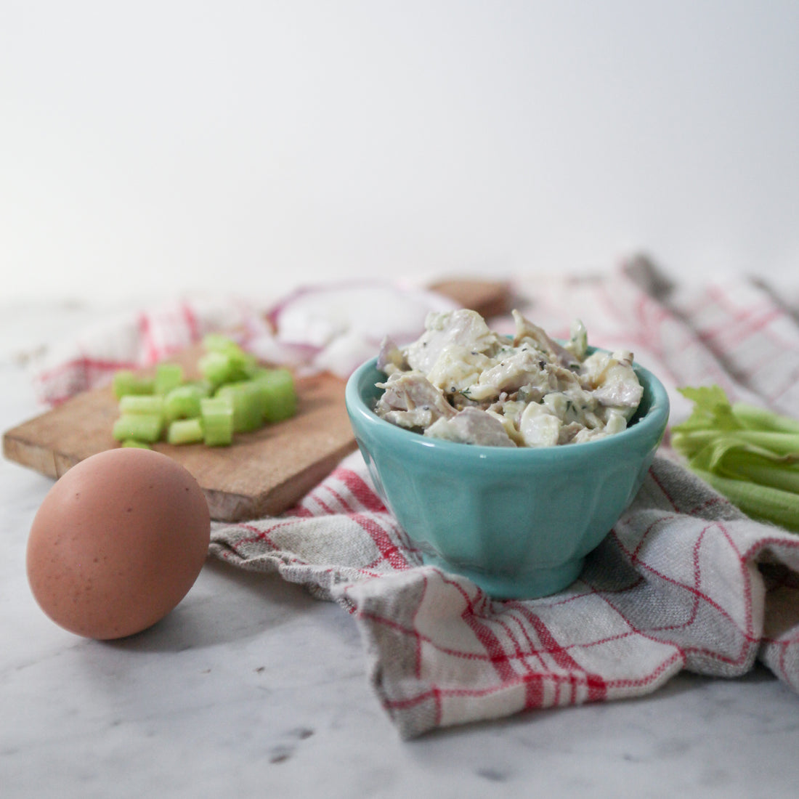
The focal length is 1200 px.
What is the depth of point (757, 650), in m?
0.294
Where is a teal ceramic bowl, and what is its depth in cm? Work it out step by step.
Location: (506, 493)
Opposite edges: (375, 484), (631, 500)
Apparent size = sqrt((631 - 375)**2 + (500 - 484)**2) = 256 px
Real size ~ 6.4 cm
Distance = focal length * real size / apparent size = 1200 * 6.4 / 256 = 30.0 cm
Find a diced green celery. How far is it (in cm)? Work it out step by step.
Location: (224, 360)
Opposite edges: (203, 343), (249, 374)
Apparent size = sqrt((249 - 203)**2 + (374 - 343)**2) = 55 px
Real size ~ 2.0 cm
Distance = focal length * real size / apparent size = 1200 * 2.0 / 55 = 43.6 cm
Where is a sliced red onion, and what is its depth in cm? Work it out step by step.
Location: (349, 322)
Opposite edges: (248, 348), (455, 303)
Apparent size = sqrt((455 - 248)**2 + (348 - 303)**2) = 212 px
Real size ~ 8.8 cm
Distance = focal length * real size / apparent size = 1200 * 8.8 / 212 = 49.8 cm
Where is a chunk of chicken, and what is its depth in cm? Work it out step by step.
Location: (449, 336)
Opposite edges: (405, 354), (487, 325)
Apparent size = sqrt((487 - 405)**2 + (354 - 325)**2) = 87 px
Real size ~ 2.4 cm
Distance = focal length * real size / apparent size = 1200 * 2.4 / 87 = 33.1 cm
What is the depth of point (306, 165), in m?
0.590
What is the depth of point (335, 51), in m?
0.559
